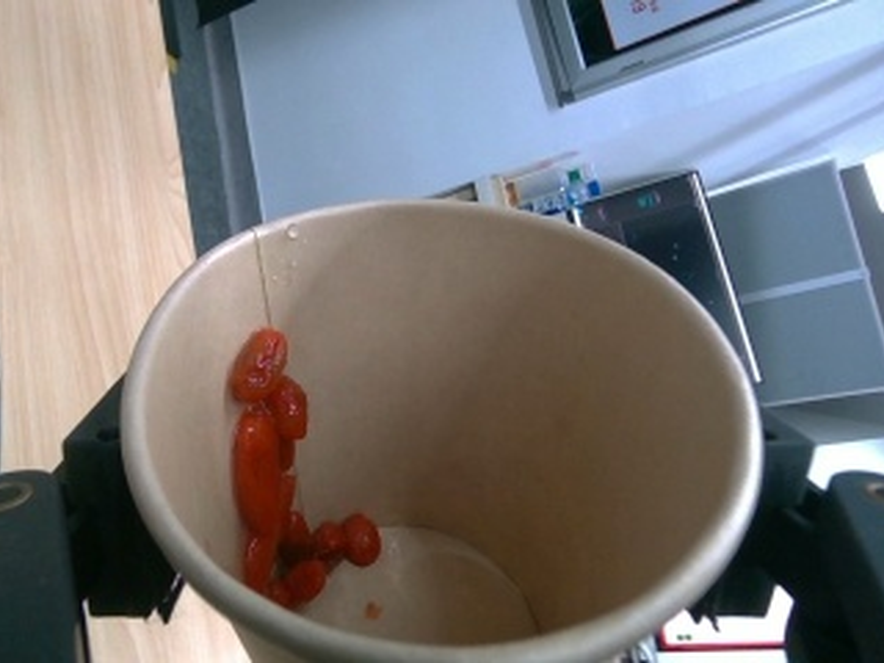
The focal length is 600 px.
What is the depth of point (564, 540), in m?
0.104
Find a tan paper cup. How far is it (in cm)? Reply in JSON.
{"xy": [534, 429], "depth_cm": 11.2}
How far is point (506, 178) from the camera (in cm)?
143.6
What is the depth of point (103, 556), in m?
0.074
